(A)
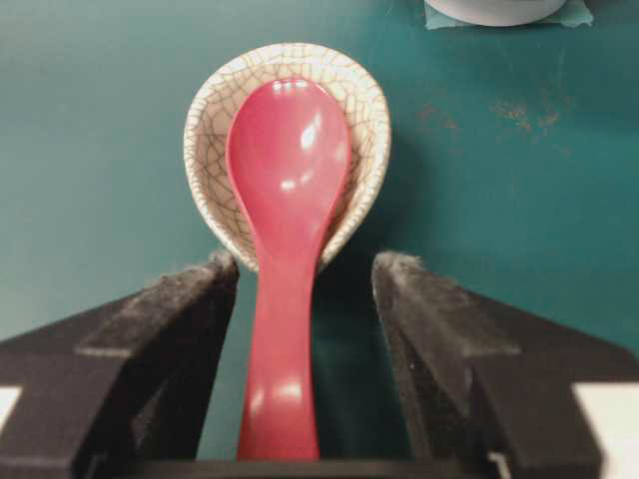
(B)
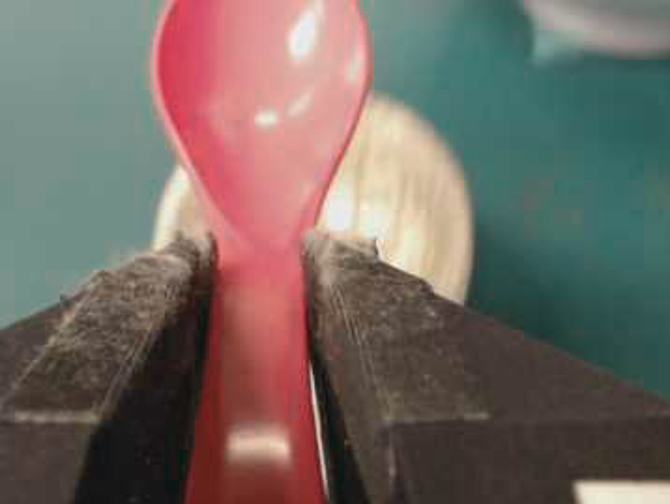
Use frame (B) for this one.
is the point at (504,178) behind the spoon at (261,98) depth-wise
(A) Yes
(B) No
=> A
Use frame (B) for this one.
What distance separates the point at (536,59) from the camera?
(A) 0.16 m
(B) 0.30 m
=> B
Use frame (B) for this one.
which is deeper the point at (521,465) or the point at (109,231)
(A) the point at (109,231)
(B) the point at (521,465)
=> A
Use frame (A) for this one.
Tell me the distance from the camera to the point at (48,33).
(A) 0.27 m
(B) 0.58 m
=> A
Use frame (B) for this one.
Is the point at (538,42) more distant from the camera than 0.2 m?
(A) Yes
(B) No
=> A
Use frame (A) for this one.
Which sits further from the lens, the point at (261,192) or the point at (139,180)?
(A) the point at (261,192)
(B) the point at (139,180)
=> B
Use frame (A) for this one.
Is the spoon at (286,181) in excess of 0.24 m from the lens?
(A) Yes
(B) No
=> B
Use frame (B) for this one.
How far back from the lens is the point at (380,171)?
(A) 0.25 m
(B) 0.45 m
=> A
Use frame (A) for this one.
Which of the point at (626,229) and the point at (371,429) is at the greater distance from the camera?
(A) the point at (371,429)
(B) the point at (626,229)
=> B
